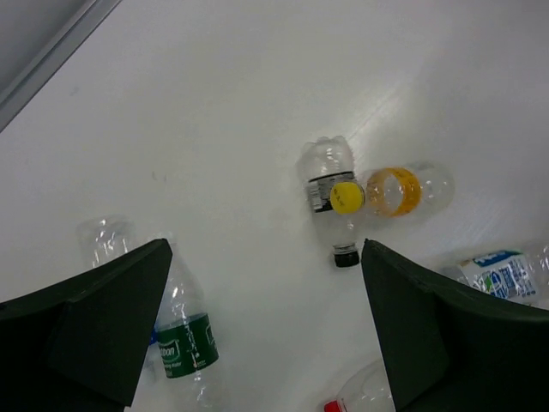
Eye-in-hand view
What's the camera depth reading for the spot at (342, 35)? 46.6 centimeters
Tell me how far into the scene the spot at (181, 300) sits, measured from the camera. 41.9 centimeters
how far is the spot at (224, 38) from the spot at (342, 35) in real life 16.7 centimeters
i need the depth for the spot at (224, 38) 47.6 centimeters
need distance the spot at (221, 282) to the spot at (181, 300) 5.4 centimeters
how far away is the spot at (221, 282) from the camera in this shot 43.8 centimeters
